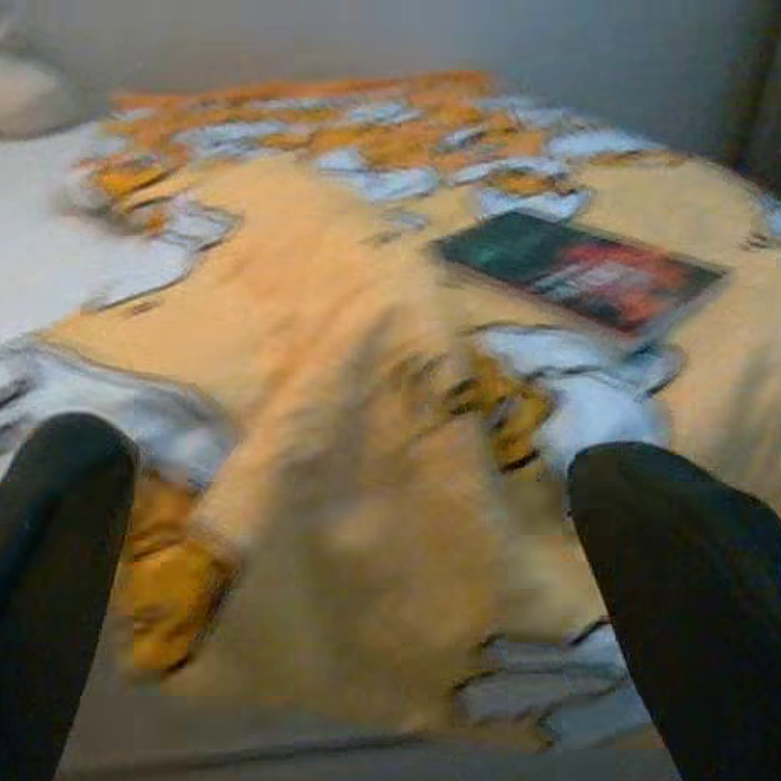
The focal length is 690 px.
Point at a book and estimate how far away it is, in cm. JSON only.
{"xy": [626, 288], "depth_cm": 51.7}
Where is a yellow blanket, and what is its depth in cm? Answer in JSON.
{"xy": [373, 559], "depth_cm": 44.4}
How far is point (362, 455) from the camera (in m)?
0.426
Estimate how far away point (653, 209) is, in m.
0.662
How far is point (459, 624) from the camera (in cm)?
43.7
